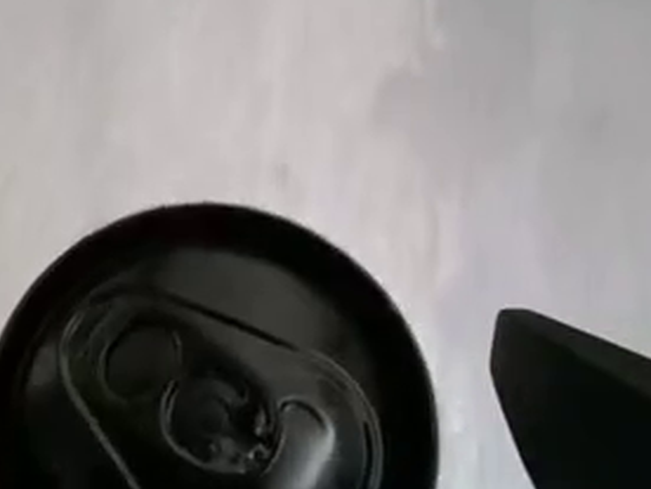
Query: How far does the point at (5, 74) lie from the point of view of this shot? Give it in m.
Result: 0.267 meters
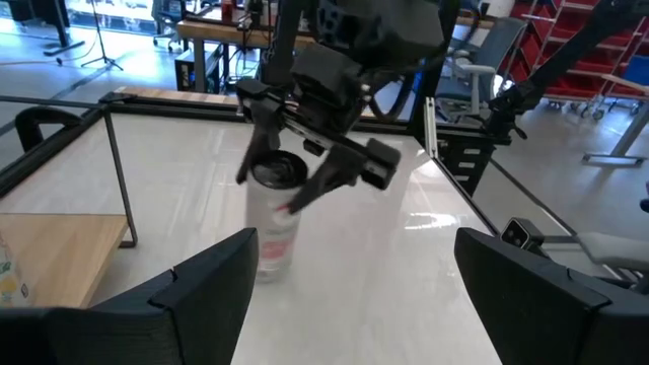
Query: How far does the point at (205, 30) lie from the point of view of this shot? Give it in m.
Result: 1.821 meters
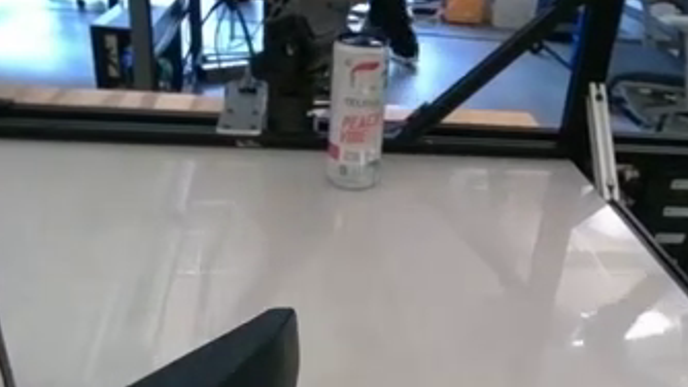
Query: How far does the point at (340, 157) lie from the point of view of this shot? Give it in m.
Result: 0.747 meters
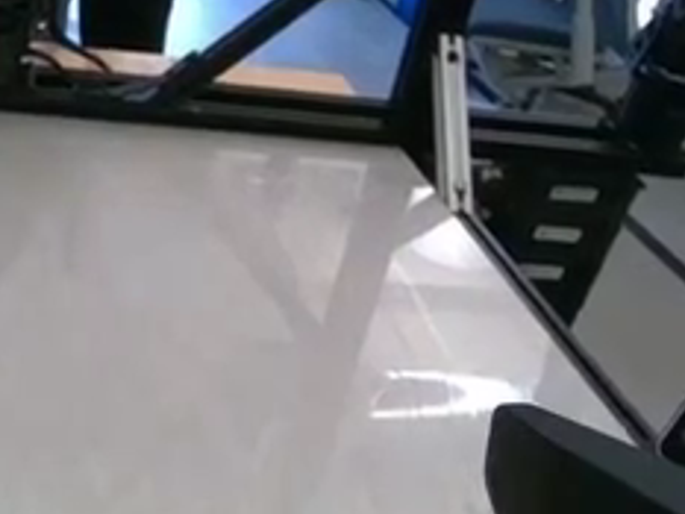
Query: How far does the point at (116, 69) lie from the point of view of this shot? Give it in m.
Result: 0.885 meters
